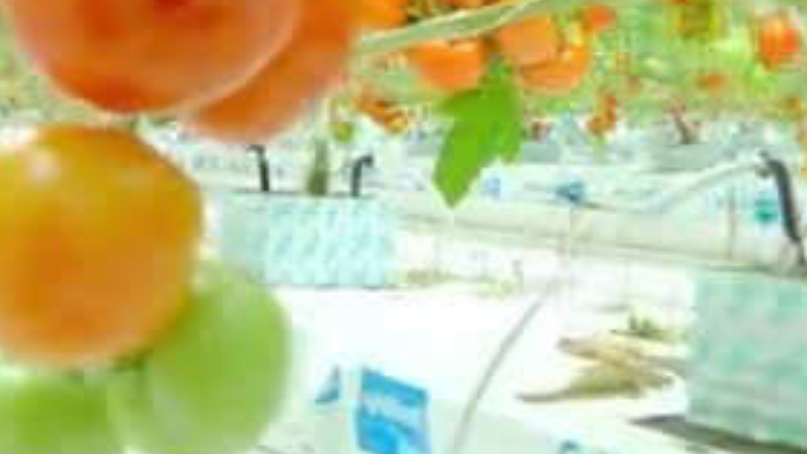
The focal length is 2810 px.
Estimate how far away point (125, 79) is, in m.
0.643
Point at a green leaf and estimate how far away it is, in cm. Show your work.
Location: (478, 134)
Edge pixels: (446, 203), (507, 76)
Size in pixels = √((507 − 446)² + (203 − 76)²) = 141 px
Physical size ≈ 6.9 cm
Depth = focal length × physical size / size in pixels = 2810 × 6.9 / 141 = 137.5 cm
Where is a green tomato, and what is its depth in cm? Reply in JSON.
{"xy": [209, 374], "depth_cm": 68.2}
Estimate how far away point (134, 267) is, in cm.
66.6
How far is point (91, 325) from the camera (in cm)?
66.3
